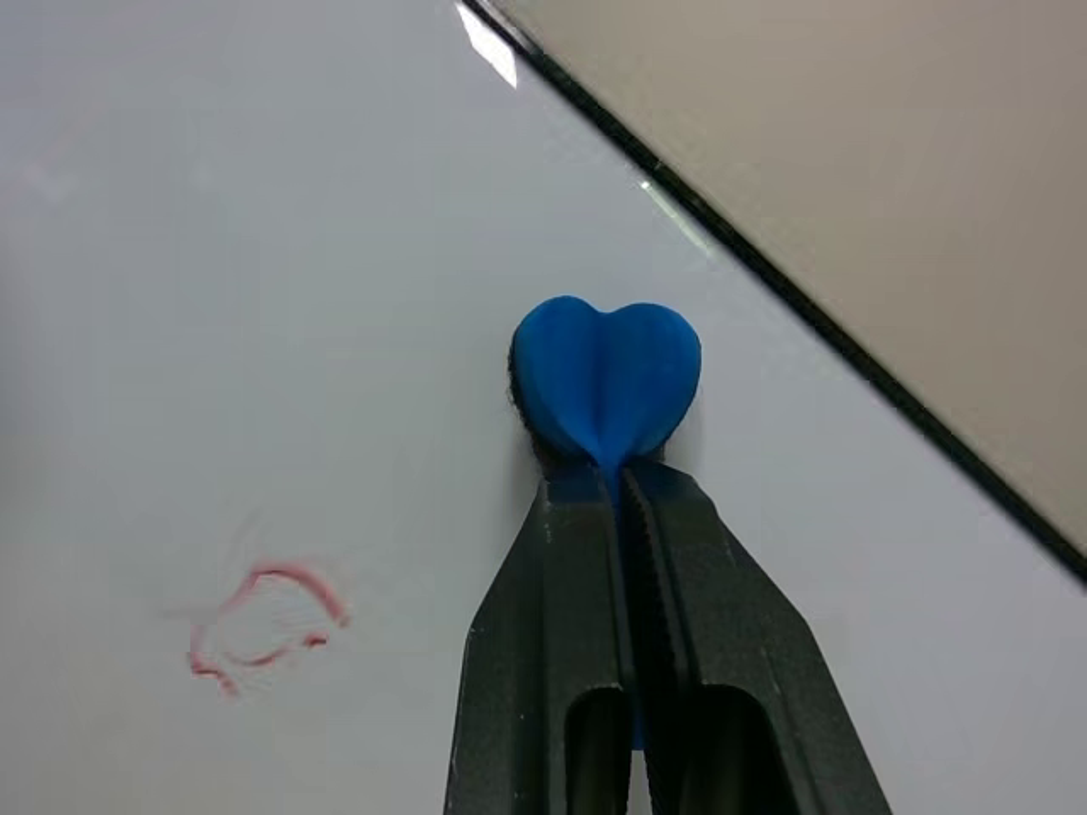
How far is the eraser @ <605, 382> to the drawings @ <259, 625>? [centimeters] It's about 7.5 centimeters.
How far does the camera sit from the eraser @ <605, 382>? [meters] It's about 0.099 meters away.
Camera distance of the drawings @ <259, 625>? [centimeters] 11.7 centimeters or so.
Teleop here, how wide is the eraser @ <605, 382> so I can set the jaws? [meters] Close to 0.028 meters.
